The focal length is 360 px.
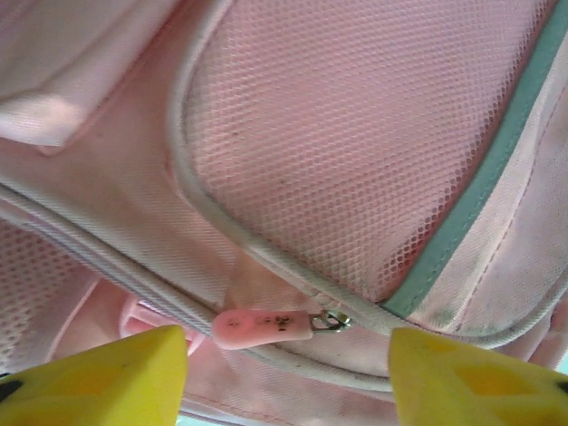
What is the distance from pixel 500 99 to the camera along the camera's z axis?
0.393 ft

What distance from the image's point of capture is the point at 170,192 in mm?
113

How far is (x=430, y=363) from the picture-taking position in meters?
0.071

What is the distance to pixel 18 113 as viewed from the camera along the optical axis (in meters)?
0.095

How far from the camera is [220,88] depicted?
0.319ft

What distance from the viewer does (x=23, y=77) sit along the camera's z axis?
0.095m

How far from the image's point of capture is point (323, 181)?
10.2 centimetres

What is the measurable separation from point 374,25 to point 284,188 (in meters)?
0.059

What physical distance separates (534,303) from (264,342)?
100 millimetres

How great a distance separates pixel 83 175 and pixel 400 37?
4.25 inches

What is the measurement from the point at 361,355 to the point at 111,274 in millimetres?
87

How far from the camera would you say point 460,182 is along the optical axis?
0.367 ft

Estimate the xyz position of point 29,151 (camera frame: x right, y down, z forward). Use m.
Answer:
(-0.076, -0.018, 0.105)

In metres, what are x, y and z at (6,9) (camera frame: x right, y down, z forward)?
(-0.079, -0.058, 0.101)

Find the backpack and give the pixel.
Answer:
(355, 159)
